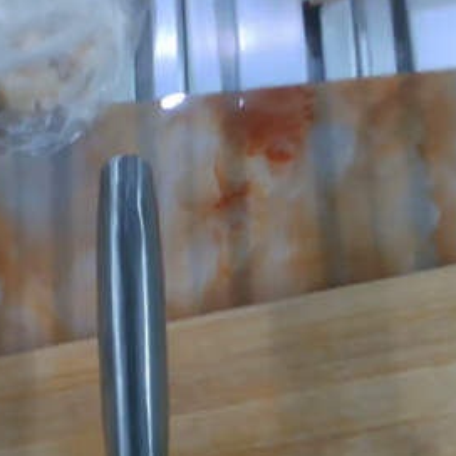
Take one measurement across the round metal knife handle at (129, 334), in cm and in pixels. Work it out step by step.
True size ≈ 1.4 cm
Edge pixels: (100, 335), (165, 333)
Size in the image = sqrt((165 - 100)^2 + (335 - 333)^2) = 65 px
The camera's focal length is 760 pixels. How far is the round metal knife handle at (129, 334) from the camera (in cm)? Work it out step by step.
Distance = focal length * true size / size in the image = 760 * 1.4 / 65 = 16.4 cm
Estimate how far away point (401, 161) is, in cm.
34.0
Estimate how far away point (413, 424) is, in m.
0.302
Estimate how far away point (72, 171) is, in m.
0.351
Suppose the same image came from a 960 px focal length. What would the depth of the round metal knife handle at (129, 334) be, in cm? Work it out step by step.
Distance = focal length * true size / size in the image = 960 * 1.4 / 65 = 20.7 cm
